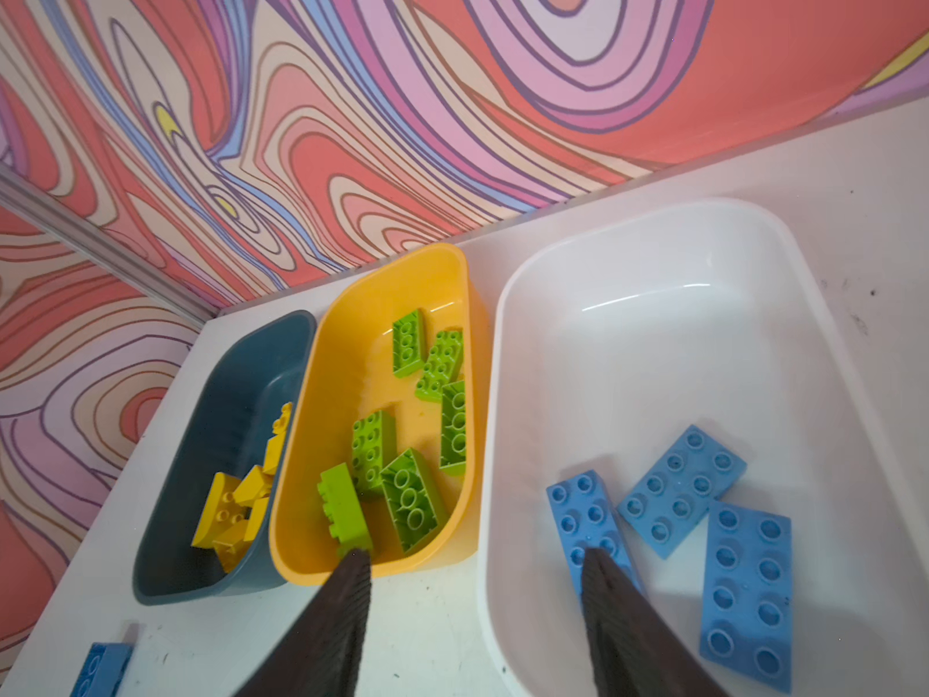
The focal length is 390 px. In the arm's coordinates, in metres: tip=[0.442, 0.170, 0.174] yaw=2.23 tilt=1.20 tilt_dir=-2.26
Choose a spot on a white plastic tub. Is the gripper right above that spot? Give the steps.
White plastic tub: pixel (663, 323)
Spot straight below the gripper: (612, 627)
Gap right in the picture ≈ 0.074 m
Gap up in the picture ≈ 0.161 m
Picture right, in the arm's axes = (cos(yaw), sin(yaw)) = (cos(2.23), sin(2.23)) = (-0.612, 0.790)
Picture up, in the arm's axes = (-sin(yaw), cos(yaw)) = (-0.790, -0.612)
Move = gap right × picture right + gap up × picture up = 0.074 × (-0.612, 0.790) + 0.161 × (-0.790, -0.612) = (-0.172, -0.040) m
New position = tip + move = (0.442, 0.170) + (-0.172, -0.040) = (0.270, 0.130) m
Length of the move = √((-0.172)² + (-0.040)²) = 0.177 m
Lined up (within 0.02 m)? 0.177 ≥ 0.02, so no
